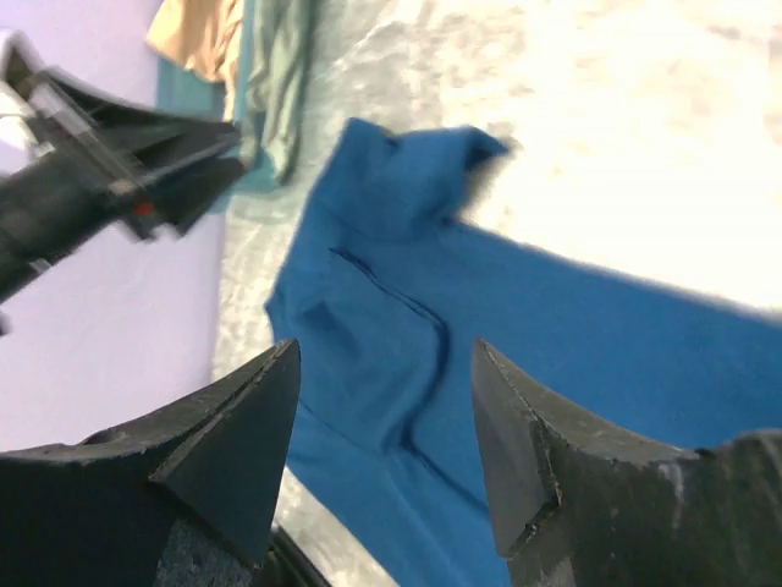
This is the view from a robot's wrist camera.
What's the lateral misalignment of the blue shirt at (526, 330) relative to the jaws (cm)? Count left as positive.
-8.7
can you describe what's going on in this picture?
a rumpled blue garment is spread out on a pale, mottled surface, with black gripper fingers at the bottom of the view. another dark mechanical part, blurred, reaches in from the left. at the top left there's something teal with tan and grey-green fabric by it.
what's the forward distance to the blue shirt at (526, 330) from the fingertips along the tool axis
(in cm)
10.3
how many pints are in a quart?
two pints
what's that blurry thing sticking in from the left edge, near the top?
it's a black mechanical part that looks like another robot gripper.
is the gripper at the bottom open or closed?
it's open
